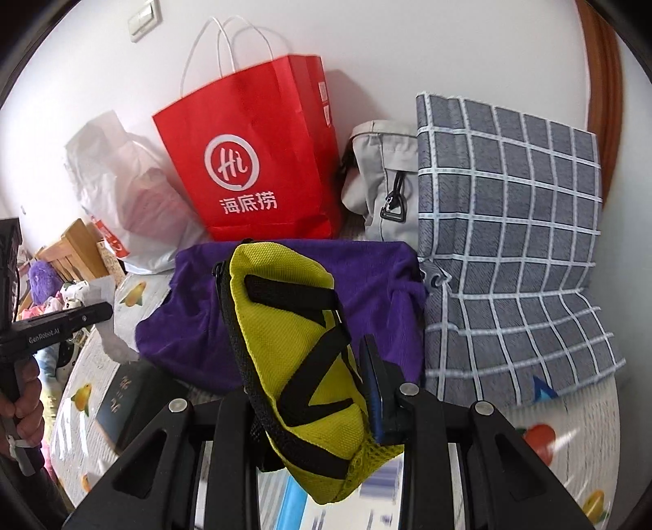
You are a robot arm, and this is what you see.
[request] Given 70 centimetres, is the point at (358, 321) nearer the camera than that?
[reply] Yep.
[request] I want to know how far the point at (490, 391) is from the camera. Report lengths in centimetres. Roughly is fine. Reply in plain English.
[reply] Around 17 centimetres.
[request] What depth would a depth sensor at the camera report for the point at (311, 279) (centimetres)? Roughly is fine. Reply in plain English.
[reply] 11 centimetres or so.
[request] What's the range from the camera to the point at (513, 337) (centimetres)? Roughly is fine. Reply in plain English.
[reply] Approximately 21 centimetres.
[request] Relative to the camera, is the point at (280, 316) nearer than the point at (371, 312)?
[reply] Yep.
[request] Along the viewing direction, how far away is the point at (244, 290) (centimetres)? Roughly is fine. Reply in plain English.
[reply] 8 centimetres from the camera.
